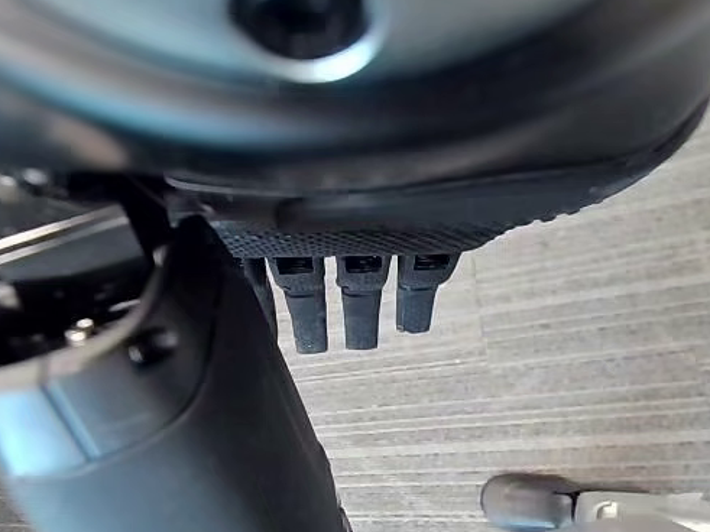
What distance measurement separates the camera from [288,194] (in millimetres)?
63

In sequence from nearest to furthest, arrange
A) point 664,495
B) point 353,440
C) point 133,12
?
point 133,12 < point 664,495 < point 353,440

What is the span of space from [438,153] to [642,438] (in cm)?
63.3

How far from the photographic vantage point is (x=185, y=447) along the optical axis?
54 mm

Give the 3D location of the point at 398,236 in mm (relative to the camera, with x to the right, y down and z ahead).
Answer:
(8, -6, 85)

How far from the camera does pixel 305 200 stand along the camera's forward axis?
0.067 m

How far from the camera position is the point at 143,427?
51 millimetres

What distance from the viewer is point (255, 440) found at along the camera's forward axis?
62 millimetres

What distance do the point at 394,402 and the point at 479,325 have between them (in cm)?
17.2

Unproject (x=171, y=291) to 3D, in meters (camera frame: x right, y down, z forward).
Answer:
(-0.023, 0.003, 0.054)

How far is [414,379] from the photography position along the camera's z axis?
2.135ft

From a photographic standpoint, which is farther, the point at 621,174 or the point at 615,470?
the point at 615,470

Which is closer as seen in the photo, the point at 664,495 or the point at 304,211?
the point at 304,211

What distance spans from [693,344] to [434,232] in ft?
2.047

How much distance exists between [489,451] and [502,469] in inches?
1.01

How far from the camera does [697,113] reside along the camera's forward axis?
66 mm

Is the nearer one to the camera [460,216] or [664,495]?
[460,216]

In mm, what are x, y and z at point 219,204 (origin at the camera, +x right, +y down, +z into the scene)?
(-20, -9, 66)

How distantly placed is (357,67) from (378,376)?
0.656 metres

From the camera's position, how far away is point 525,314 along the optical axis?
0.616 m

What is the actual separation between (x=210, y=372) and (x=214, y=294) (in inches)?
0.43

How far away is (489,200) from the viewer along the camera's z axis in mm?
70

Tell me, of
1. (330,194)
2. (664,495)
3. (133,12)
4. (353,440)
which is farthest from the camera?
(353,440)
